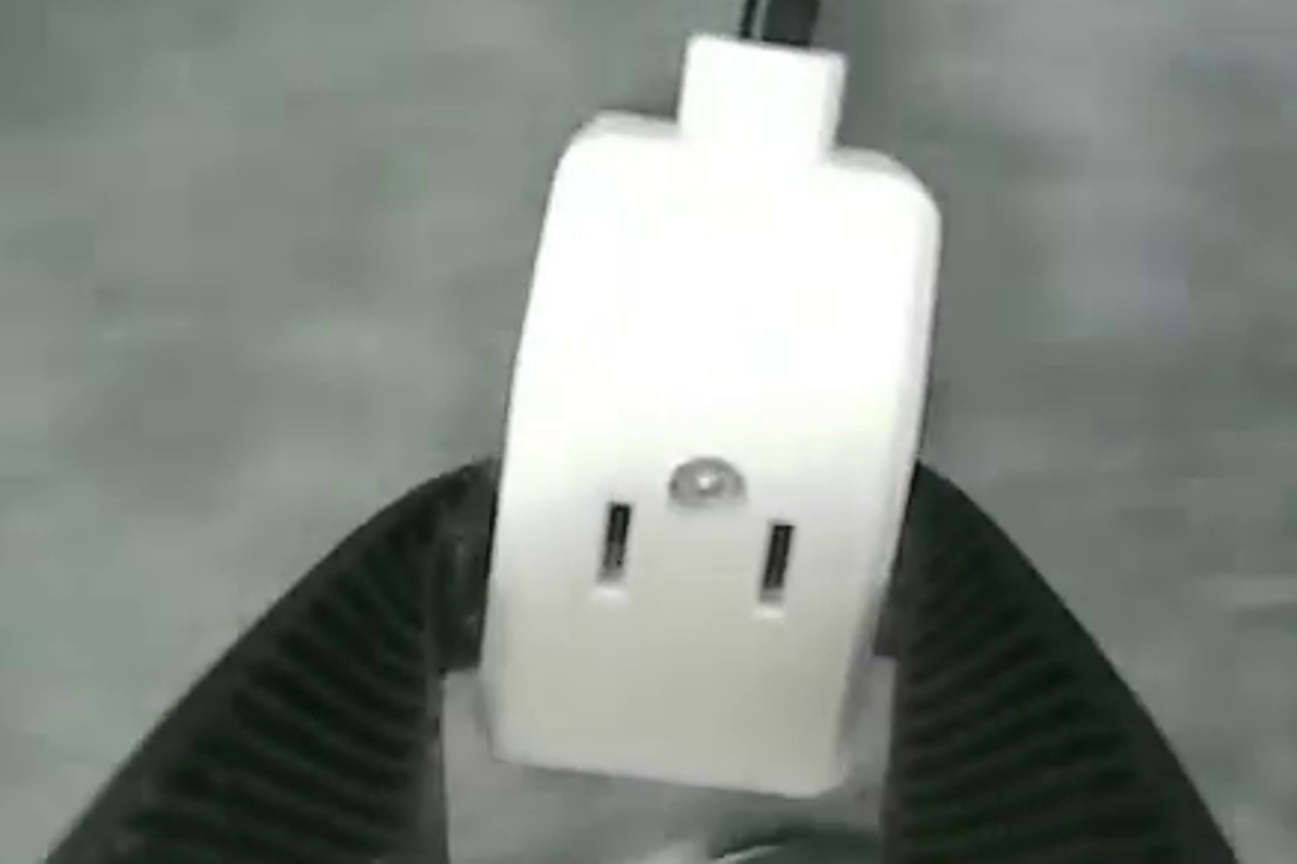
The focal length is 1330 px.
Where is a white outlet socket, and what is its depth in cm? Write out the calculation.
Location: (713, 437)
Opposite edges: (665, 778), (766, 45)
Span in the image = sqrt((766 - 665)**2 + (778 - 45)**2) = 740 px
Physical span ~ 5.8 cm
Distance from the camera = focal length * physical span / span in the image = 1330 * 5.8 / 740 = 10.4 cm
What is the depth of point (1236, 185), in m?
0.12
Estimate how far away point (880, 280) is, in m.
0.10
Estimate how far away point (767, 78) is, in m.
0.10
